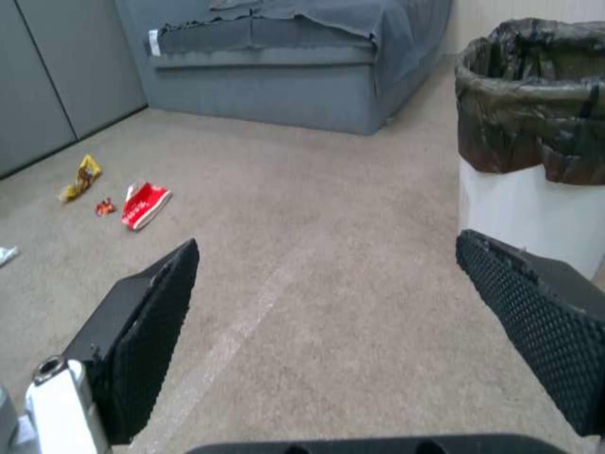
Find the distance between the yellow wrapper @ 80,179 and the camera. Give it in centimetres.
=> 107.8
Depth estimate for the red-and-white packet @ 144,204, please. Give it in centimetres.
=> 84.6
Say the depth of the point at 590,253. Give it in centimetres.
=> 41.8
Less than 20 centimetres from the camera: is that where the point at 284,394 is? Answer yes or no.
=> No
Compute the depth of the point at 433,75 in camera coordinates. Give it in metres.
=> 1.315
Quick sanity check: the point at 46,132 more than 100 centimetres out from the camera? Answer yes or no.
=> Yes
